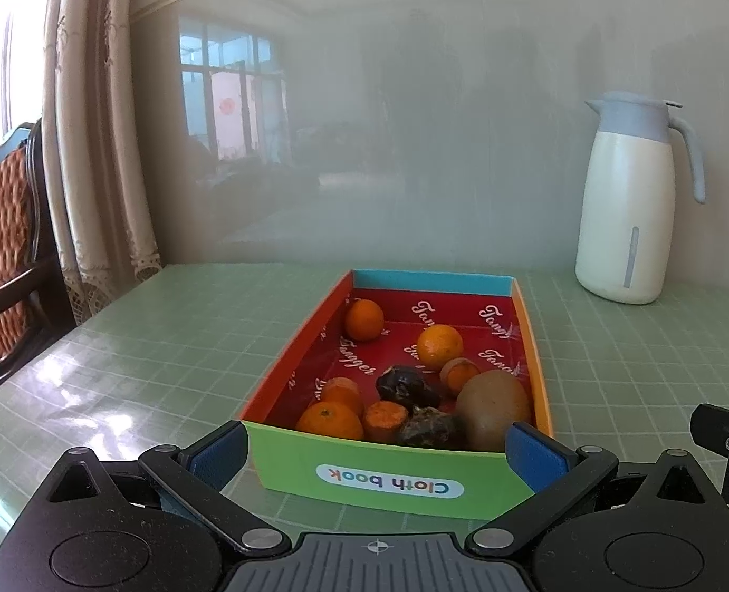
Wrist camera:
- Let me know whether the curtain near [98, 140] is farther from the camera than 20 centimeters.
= yes
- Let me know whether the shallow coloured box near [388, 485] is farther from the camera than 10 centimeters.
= yes
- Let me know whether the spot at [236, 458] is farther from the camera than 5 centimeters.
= yes
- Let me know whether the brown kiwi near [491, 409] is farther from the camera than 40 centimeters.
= no
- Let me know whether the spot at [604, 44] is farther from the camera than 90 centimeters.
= no
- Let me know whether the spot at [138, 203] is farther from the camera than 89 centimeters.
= no
